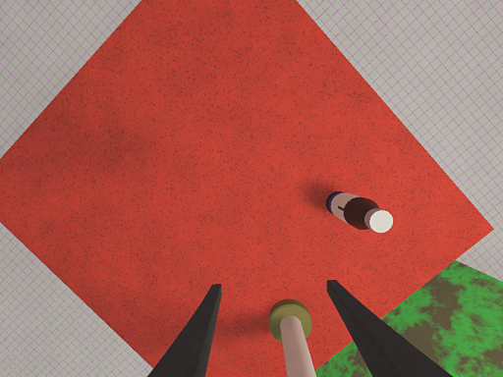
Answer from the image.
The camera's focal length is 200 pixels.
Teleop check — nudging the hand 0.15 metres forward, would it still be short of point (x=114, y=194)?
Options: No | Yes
Yes
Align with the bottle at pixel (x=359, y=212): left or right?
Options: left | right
right
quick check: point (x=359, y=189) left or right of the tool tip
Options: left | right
right
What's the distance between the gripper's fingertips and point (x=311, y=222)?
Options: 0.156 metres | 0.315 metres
0.315 metres
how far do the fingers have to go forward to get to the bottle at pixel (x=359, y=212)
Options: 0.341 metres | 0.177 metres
0.177 metres
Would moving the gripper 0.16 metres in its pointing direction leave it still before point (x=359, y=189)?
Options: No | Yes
Yes
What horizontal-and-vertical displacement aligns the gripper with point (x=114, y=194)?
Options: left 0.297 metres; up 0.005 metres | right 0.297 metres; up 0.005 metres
left 0.297 metres; up 0.005 metres
